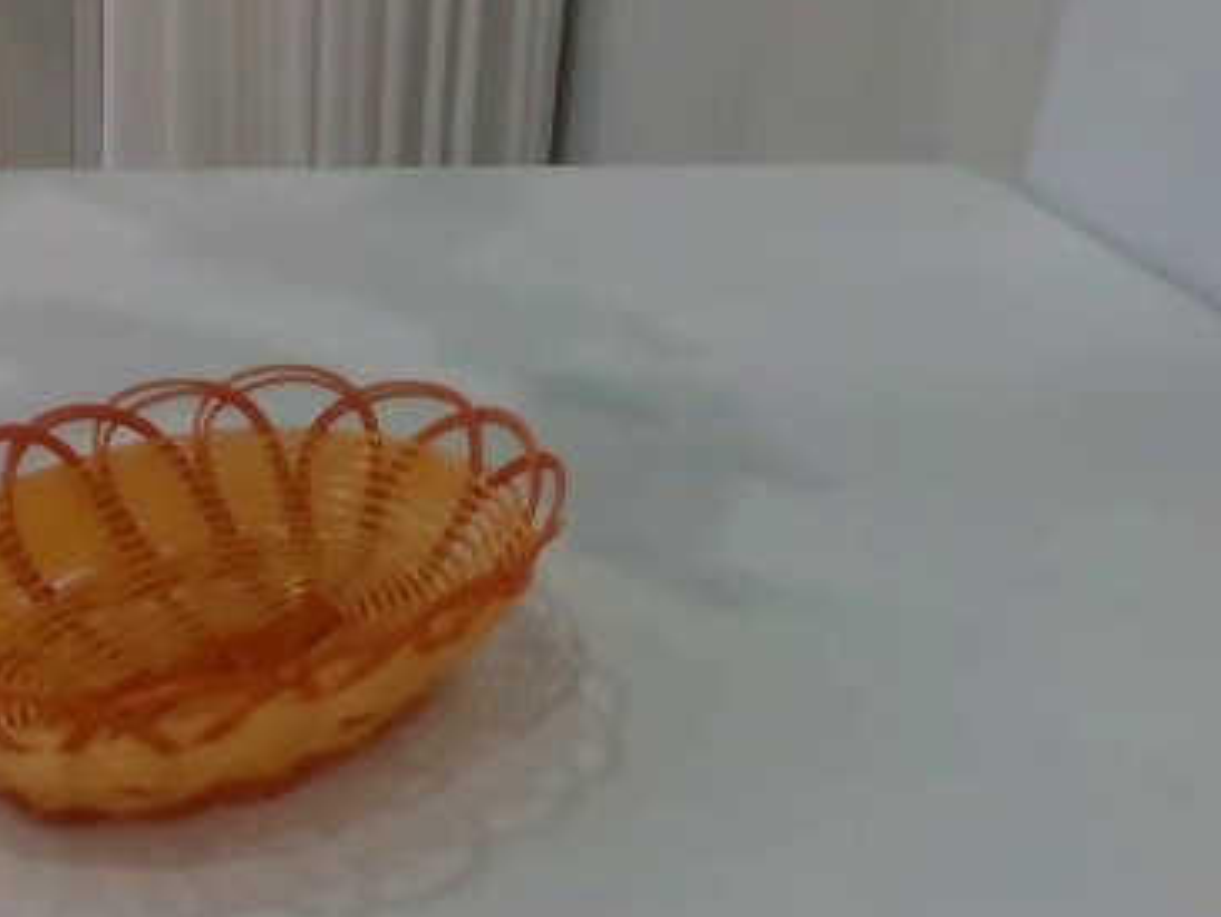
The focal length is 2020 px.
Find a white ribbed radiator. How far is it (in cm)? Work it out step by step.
Location: (309, 8)
Edge pixels: (105, 11), (563, 11)
Apparent span = 563 − 105 = 458 px
Real span ≈ 40.5 cm
Depth = focal length × real span / apparent span = 2020 × 40.5 / 458 = 178.6 cm
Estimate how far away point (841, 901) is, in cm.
41.3
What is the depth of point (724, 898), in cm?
41.2
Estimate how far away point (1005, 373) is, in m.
0.685
